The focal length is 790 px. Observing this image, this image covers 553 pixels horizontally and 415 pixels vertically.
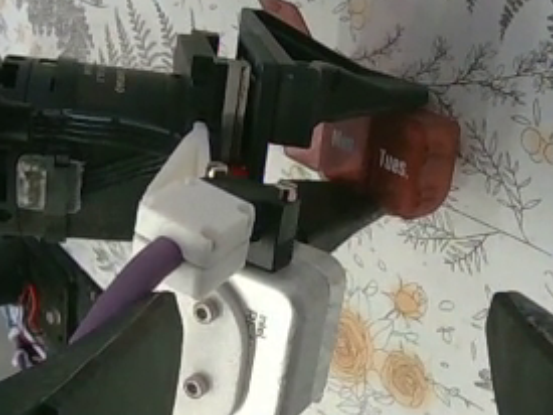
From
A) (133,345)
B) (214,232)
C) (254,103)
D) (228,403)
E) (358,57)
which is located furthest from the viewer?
(358,57)

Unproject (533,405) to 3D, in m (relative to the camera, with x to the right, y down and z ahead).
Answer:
(0.038, 0.030, 0.115)

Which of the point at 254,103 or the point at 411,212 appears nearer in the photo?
the point at 254,103

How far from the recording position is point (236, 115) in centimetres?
21.9

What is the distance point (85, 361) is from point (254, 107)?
0.12 meters

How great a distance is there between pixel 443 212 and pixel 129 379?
229 millimetres

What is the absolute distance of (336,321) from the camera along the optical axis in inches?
7.42

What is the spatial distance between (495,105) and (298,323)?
162 millimetres

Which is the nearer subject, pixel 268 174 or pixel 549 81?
pixel 549 81

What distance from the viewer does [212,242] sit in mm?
152

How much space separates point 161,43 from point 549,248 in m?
0.28

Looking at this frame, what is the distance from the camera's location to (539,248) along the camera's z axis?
292mm

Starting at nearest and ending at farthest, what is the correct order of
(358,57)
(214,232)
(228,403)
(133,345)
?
(133,345) → (214,232) → (228,403) → (358,57)

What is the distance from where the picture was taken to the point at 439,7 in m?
0.31

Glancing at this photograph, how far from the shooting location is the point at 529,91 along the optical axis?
28.4 centimetres

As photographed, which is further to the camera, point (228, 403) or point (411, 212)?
point (411, 212)

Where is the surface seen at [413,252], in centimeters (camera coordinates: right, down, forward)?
(6.1, 2.0, 34.5)

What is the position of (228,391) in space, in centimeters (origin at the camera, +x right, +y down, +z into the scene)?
(-1.1, 4.1, 17.7)

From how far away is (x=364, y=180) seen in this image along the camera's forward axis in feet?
1.04

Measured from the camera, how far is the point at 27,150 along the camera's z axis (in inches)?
9.18

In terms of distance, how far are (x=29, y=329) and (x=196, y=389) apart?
0.59 m

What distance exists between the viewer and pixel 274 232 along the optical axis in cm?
17.1

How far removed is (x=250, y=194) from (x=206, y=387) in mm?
45
